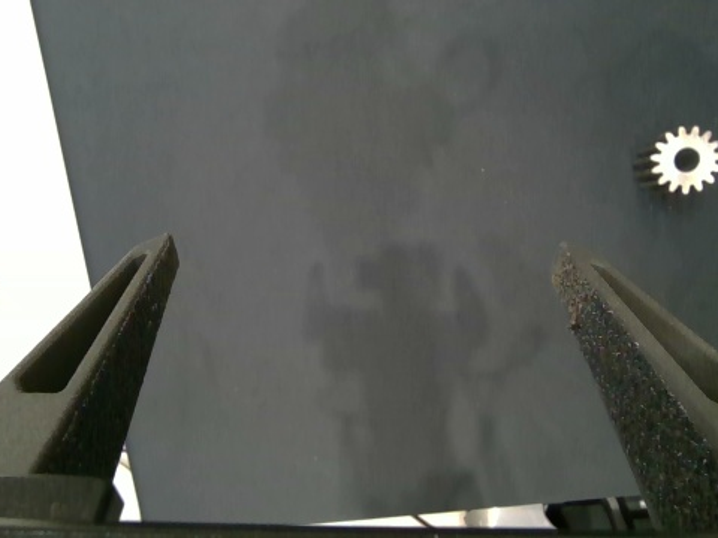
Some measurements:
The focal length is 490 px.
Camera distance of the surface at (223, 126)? 36.1 cm
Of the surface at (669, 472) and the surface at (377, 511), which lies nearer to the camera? the surface at (669, 472)
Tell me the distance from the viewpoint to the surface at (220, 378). 38.0 cm
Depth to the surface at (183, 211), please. 36.9 cm
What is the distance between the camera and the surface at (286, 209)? 36.5 cm
